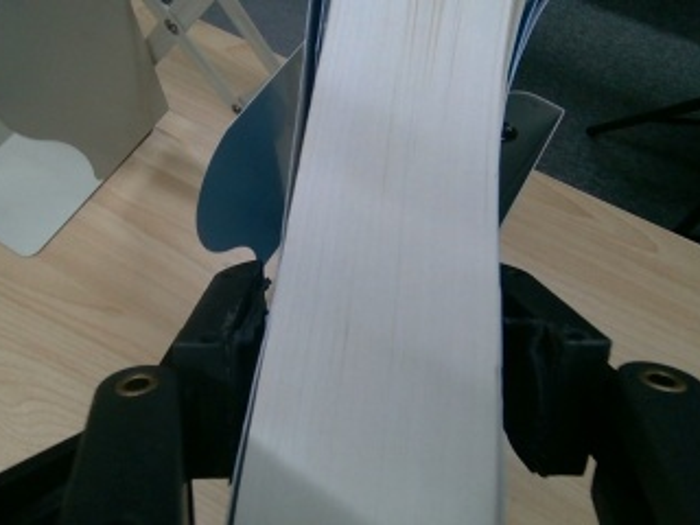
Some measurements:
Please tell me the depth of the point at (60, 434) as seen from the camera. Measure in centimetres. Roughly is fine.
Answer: About 27 centimetres
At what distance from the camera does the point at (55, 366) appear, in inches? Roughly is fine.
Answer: About 11 inches
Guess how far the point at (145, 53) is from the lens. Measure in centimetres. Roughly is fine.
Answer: About 29 centimetres
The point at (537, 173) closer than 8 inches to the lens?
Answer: No
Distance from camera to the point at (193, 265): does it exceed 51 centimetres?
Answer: No
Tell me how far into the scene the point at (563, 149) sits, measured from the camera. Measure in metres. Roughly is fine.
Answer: About 1.18 metres
